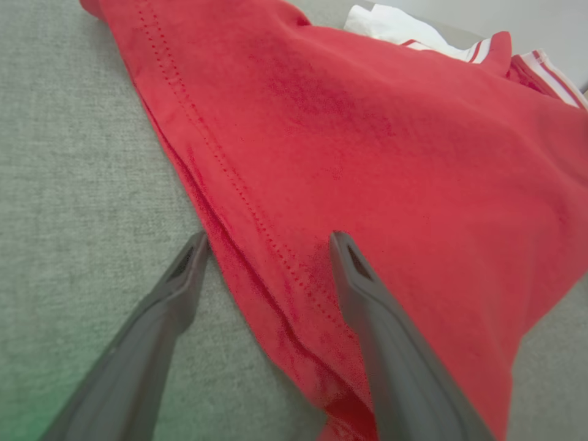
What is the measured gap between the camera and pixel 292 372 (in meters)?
0.090

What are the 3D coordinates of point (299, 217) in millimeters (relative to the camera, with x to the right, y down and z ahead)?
(2, -1, 114)

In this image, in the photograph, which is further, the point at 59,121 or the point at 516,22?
the point at 516,22

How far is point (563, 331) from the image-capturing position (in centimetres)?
15.1

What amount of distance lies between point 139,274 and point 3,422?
46 mm

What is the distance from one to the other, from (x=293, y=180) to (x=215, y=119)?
4.1 cm

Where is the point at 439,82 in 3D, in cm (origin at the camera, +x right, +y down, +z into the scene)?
(7.9, -7.5, 16.9)

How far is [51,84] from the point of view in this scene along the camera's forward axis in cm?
10.4

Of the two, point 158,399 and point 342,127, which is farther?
point 342,127

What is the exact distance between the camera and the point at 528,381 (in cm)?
12.6

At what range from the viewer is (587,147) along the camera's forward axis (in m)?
0.206

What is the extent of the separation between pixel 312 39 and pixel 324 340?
0.448 feet

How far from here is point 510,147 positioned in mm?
164

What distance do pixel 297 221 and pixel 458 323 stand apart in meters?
0.070

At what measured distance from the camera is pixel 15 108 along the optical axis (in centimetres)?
9.3

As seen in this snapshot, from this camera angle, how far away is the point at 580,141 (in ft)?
0.674

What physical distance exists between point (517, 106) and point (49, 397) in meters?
0.267

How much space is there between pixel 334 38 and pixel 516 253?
136mm

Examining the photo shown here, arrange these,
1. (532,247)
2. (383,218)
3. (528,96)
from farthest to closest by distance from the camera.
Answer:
(528,96)
(532,247)
(383,218)

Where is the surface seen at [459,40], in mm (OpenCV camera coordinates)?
(202, -221, 382)

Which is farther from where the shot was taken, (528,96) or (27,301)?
(528,96)

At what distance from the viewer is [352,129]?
136 millimetres

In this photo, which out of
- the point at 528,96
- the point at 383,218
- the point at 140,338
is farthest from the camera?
the point at 528,96
